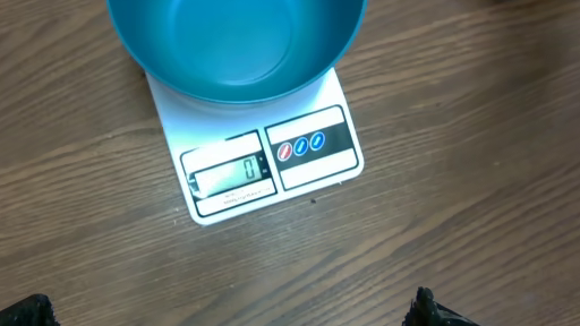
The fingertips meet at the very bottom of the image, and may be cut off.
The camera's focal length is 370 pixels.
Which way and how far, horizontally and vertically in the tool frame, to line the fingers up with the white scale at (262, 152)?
To center the white scale at (262, 152) on the tool axis, the gripper moves 2.1 cm right and 3.6 cm down.

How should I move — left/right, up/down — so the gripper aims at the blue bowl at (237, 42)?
Aiming the tool tip at the blue bowl without moving forward requires 0.1 cm right and 4.7 cm up.

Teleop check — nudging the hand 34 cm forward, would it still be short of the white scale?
Nope

